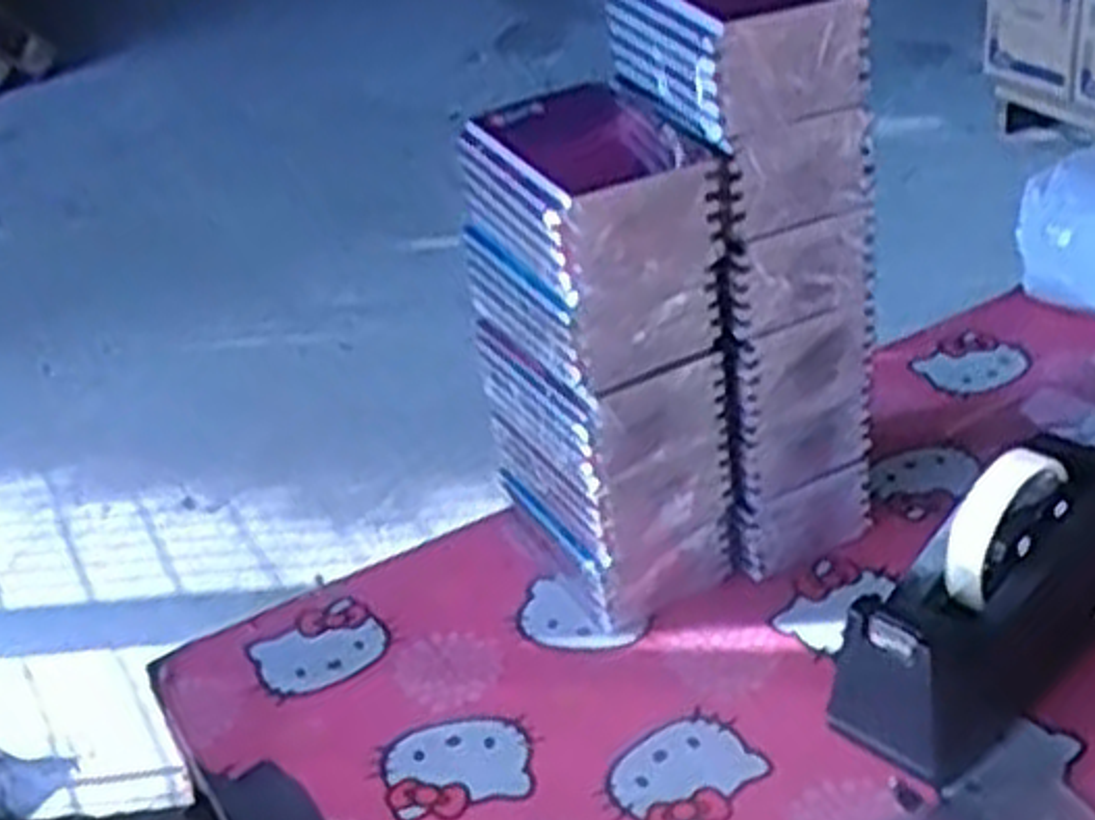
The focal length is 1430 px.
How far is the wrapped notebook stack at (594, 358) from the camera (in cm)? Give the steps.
Edge pixels: (590, 83), (611, 630)
True size ≈ 31.3 cm
Size in pixels = √((611 − 590)² + (630 − 83)²) = 547 px
Distance from the camera = focal length × true size / size in pixels = 1430 × 31.3 / 547 = 81.8 cm
